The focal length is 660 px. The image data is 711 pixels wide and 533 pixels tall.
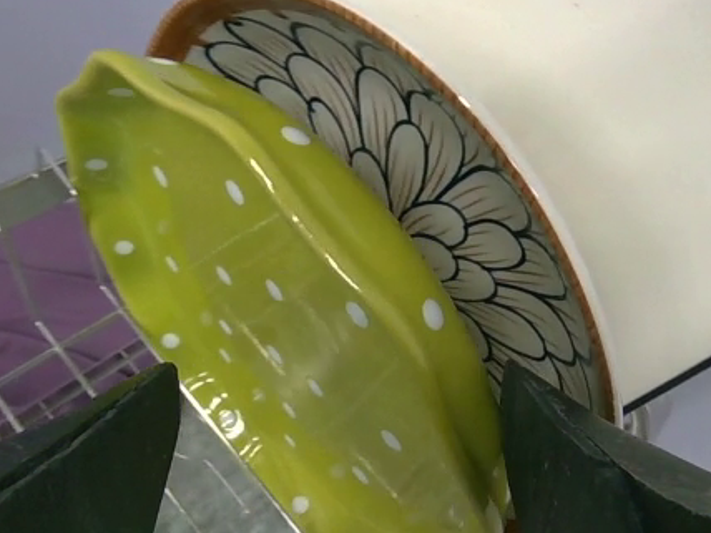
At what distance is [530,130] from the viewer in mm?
206

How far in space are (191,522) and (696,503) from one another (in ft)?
1.788

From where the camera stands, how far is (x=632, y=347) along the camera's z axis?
210 mm

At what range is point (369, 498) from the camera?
227 millimetres

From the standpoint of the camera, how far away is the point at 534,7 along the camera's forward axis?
190 mm

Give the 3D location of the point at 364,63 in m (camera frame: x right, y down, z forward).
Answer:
(0.003, -0.056, 0.182)

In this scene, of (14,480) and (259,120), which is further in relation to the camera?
(259,120)

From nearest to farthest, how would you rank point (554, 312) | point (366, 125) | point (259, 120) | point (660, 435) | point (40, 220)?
point (259, 120) → point (554, 312) → point (366, 125) → point (660, 435) → point (40, 220)

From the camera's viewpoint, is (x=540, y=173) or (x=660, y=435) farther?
(x=660, y=435)

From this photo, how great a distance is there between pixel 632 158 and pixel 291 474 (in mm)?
171

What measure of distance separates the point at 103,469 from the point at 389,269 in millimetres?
74

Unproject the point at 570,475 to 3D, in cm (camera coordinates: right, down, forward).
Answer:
(3.2, 3.1, 9.4)

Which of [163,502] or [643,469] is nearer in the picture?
[643,469]

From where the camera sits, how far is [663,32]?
0.170 m

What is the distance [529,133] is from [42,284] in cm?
50.2

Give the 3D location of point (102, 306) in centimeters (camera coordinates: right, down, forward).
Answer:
(-22.8, 3.6, 58.6)

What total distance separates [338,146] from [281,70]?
0.030 metres

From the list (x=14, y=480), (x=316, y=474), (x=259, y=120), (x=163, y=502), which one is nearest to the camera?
(x=14, y=480)

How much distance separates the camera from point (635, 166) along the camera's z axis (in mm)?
189

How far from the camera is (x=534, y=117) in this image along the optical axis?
0.204 m

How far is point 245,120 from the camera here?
15.9 centimetres

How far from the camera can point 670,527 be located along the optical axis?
0.210ft

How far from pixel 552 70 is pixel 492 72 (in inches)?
0.78
